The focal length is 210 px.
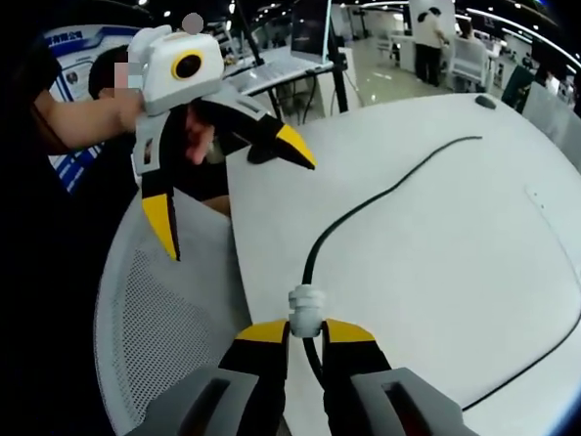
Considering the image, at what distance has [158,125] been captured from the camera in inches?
5.25

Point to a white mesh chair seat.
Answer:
(161, 320)

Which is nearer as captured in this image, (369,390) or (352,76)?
(369,390)

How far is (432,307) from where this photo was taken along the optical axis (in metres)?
0.19

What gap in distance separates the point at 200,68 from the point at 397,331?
326 mm

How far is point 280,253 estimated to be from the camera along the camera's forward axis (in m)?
0.29

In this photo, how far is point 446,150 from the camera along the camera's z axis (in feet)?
1.10

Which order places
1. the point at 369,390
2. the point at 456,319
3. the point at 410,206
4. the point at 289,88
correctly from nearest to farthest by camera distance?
1. the point at 369,390
2. the point at 456,319
3. the point at 410,206
4. the point at 289,88

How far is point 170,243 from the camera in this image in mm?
125

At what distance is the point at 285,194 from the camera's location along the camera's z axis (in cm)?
36.5

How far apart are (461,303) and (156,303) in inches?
14.72

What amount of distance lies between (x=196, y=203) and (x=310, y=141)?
284 mm

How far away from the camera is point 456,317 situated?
0.17 meters

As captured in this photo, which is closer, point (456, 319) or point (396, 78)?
point (456, 319)

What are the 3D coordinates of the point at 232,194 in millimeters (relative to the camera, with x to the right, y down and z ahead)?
(-118, -48, 405)

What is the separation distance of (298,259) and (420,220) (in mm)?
189

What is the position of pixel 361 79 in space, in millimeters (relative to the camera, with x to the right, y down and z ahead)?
(1102, -2212, 2616)

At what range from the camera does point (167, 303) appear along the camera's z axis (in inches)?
8.01
